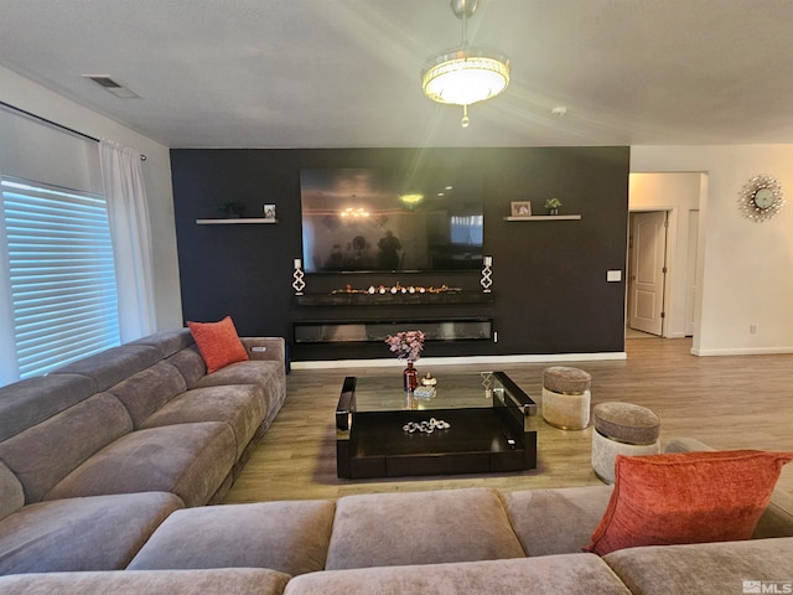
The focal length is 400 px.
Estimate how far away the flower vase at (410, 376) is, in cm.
314.5
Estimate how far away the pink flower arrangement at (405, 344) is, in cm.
314.3
